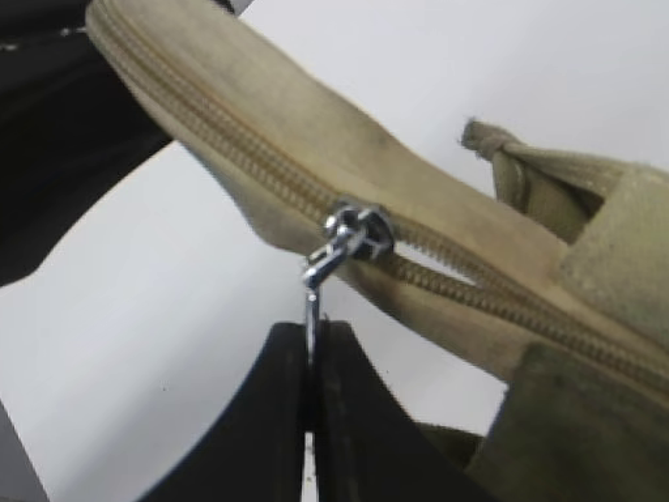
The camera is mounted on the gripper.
### Is point (243,285) more than 200 millimetres from where the picture was taken?
1: Yes
2: No
1

### Depth estimate for point (430,481), please.
1: 39 millimetres
2: 71 millimetres
3: 22 millimetres
2

### What depth does the camera see point (92,392) at?
1: 3487 millimetres
2: 430 millimetres
3: 1736 millimetres
4: 864 millimetres
2

### is point (286,7) behind point (639,28) depth-wise
1: No
2: Yes
2

### I want to know how far point (175,398) is from the camera.
1: 398 millimetres
2: 602 millimetres
1

### what's the real distance point (387,335) to point (639,28)
1: 218 millimetres
2: 106 millimetres
1

